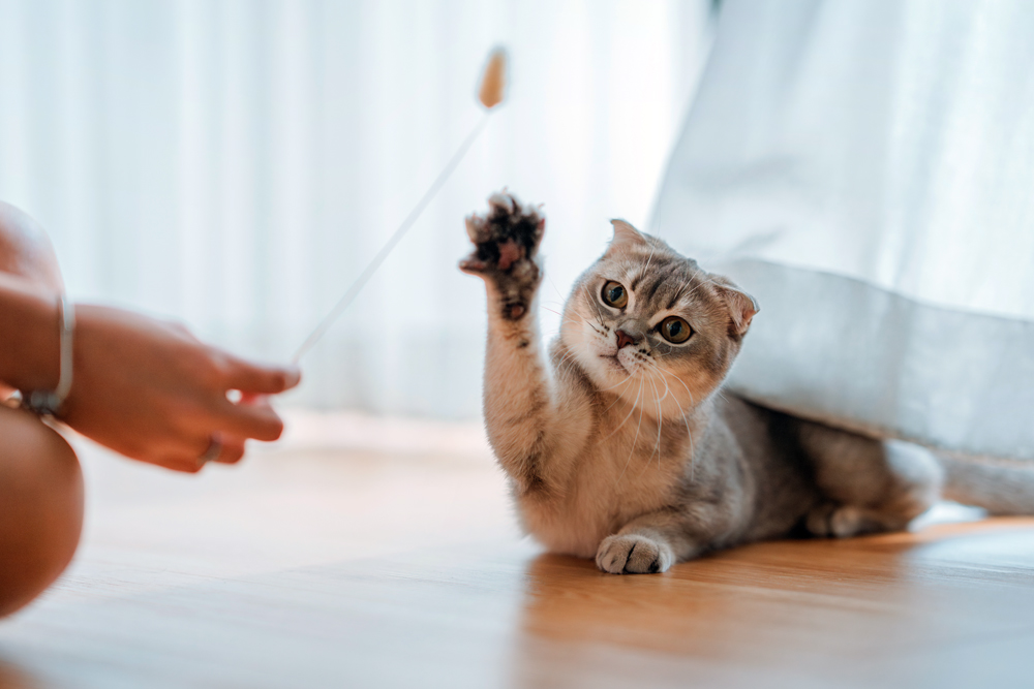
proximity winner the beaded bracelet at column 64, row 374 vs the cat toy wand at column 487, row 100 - The beaded bracelet
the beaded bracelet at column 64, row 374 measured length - 5.7 cm
